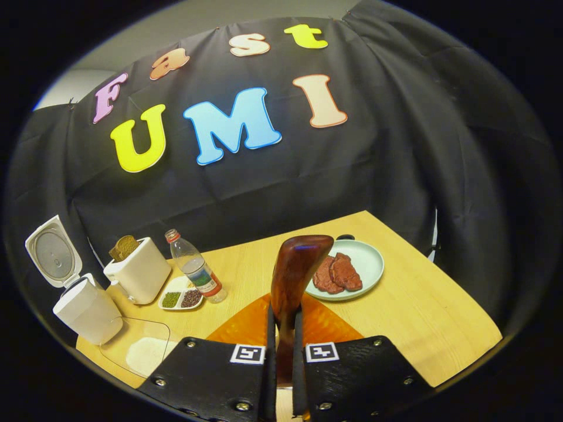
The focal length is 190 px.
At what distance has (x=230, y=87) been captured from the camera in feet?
1.939

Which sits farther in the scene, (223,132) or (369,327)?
(223,132)

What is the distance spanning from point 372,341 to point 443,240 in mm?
772

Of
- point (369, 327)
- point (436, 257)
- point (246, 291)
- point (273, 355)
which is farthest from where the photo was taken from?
point (436, 257)

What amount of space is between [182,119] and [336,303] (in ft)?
2.871

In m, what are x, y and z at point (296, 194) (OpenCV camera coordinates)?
(0.058, -0.074, 0.728)

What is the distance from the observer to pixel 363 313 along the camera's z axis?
26.9 centimetres

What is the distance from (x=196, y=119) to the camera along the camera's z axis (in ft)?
2.041

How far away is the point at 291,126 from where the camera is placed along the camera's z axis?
652 mm

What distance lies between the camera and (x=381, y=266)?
1.103 ft

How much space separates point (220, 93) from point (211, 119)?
0.142 m

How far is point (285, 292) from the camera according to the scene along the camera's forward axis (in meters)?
0.097

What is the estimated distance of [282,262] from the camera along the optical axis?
9.3 cm

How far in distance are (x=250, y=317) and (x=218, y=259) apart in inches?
22.06

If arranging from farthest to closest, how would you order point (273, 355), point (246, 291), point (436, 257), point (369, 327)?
point (436, 257) > point (246, 291) > point (369, 327) > point (273, 355)

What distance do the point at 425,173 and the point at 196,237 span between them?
1016mm

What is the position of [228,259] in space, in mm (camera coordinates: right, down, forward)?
(-178, 184, 595)

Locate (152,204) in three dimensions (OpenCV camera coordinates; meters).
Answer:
(-0.577, -0.036, 0.699)

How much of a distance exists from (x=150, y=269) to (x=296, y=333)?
596 millimetres

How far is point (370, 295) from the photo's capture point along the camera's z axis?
12.05 inches

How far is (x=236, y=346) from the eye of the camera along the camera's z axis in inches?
2.52

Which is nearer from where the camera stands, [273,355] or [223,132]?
[273,355]

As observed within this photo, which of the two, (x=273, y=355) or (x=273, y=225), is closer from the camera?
(x=273, y=355)
